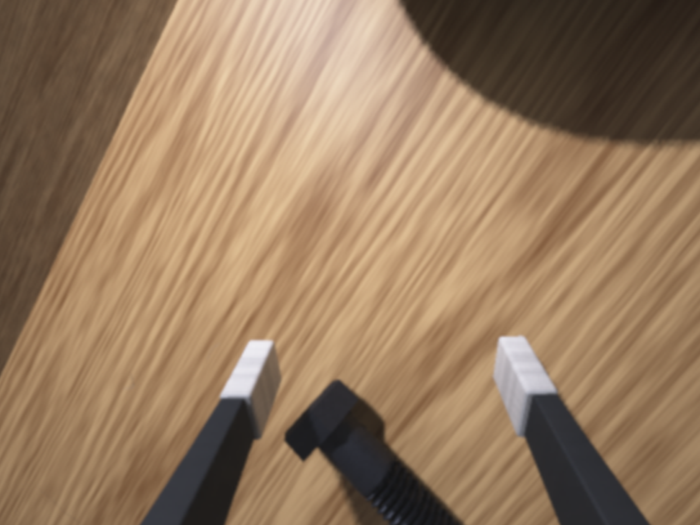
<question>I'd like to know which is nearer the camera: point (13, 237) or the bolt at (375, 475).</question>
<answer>The bolt at (375, 475)</answer>
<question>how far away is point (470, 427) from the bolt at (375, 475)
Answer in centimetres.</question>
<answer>3.6 centimetres</answer>
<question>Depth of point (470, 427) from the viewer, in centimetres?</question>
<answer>11.6 centimetres</answer>
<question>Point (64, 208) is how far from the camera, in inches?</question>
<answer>45.4 inches</answer>
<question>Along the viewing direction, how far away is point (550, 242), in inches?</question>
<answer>4.1 inches</answer>
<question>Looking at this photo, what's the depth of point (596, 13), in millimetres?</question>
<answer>97 millimetres</answer>
